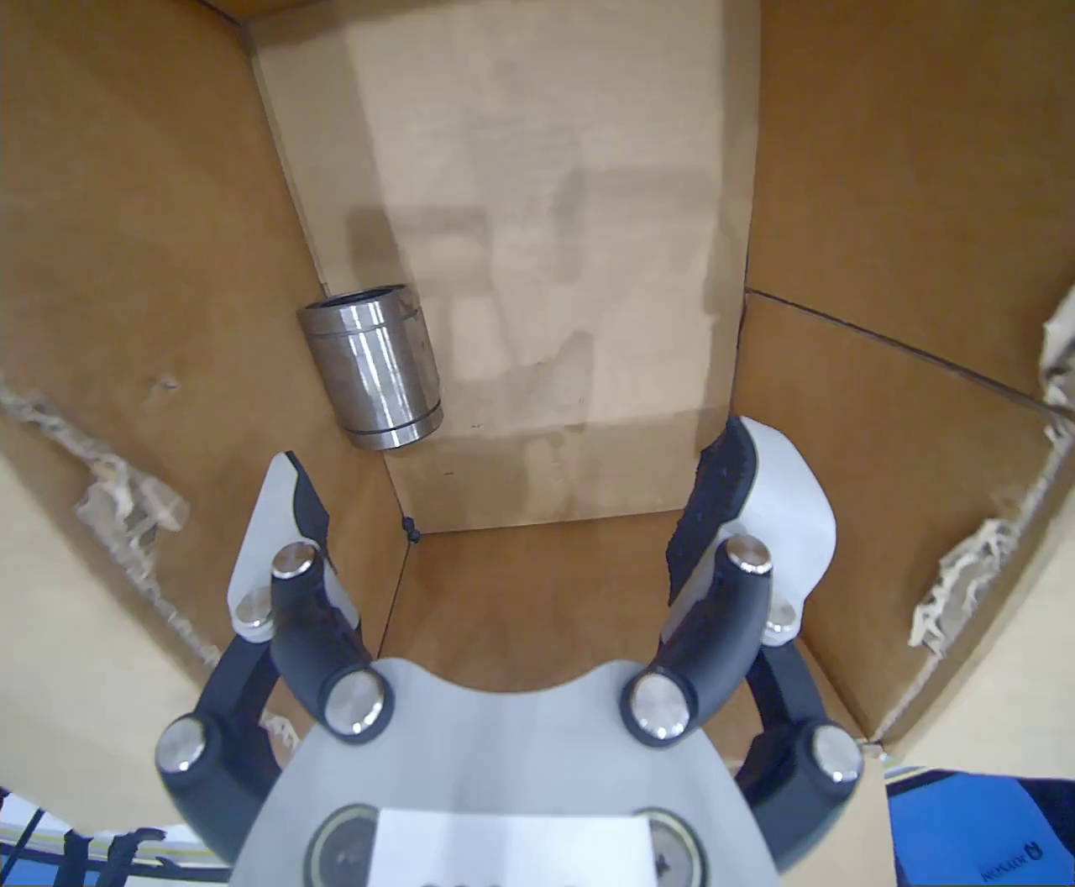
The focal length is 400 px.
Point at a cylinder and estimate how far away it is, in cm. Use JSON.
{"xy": [367, 340], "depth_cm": 17.1}
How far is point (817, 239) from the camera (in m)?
0.148
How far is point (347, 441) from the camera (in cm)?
21.0
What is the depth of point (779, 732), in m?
0.067
